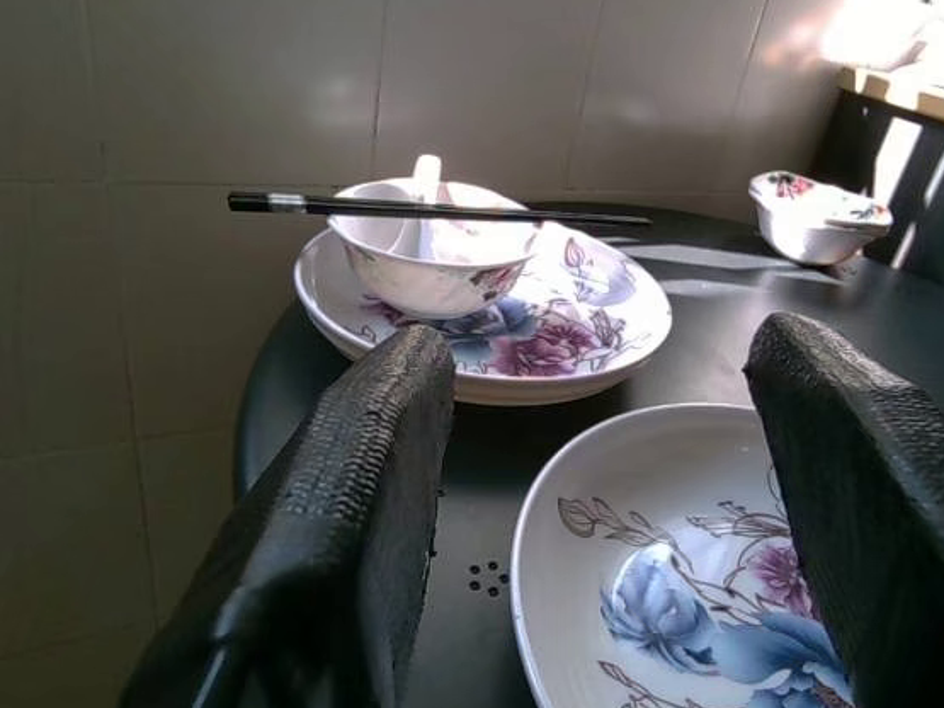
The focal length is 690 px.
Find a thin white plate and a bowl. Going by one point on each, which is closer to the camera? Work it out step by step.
Thin white plate: pixel (659, 596), depth ≈ 24.9 cm
Bowl: pixel (818, 222), depth ≈ 59.8 cm
Depths: 24.9 < 59.8
Closer to the camera: thin white plate
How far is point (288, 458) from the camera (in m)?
0.066
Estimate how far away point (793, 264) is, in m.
0.639
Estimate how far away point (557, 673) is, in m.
0.203
